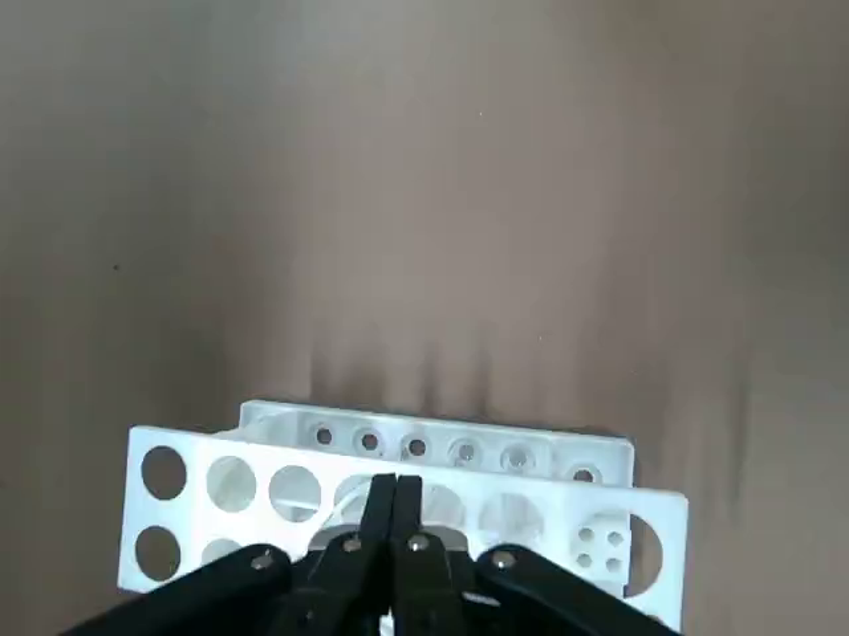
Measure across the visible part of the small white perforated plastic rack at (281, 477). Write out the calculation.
Physical span ≈ 21.8 cm
Edges: (126, 491), (684, 530)
Span in pixels = √((684 − 126)² + (530 − 491)²) = 559 px
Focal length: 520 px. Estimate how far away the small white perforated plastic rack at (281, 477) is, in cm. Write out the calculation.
Depth = focal length × physical span ÷ span in pixels = 520 × 21.8 ÷ 559 = 20.3 cm
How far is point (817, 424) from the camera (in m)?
0.251
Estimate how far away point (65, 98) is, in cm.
34.3
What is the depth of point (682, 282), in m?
0.265
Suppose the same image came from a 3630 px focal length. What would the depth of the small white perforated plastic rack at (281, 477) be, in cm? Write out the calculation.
Depth = focal length × physical span ÷ span in pixels = 3630 × 21.8 ÷ 559 = 141.6 cm
